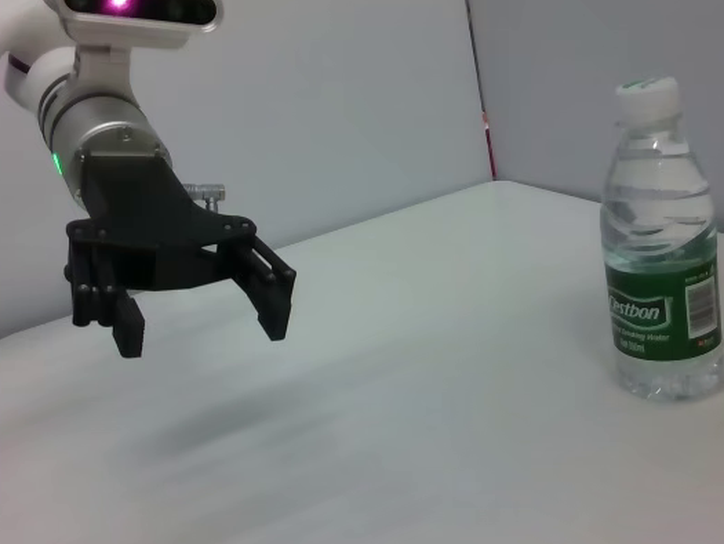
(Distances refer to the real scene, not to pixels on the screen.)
The Euclidean distance from point column 388, row 463 to point column 35, row 366 measures 39.9 centimetres.
Point column 505, row 347 appears at a camera distance of 58.9 centimetres.
Relative to the camera, point column 388, row 463 sits at a depth of 48.3 centimetres.
Looking through the camera, point column 331, row 267 is about 83.0 centimetres away.
The distance from the camera to point column 483, row 405 is 52.2 centimetres.
When point column 134, row 82 and point column 596, row 282 are compared by camera distance, the farther is point column 134, row 82.
Point column 35, row 366 sits 74.0 centimetres from the camera.
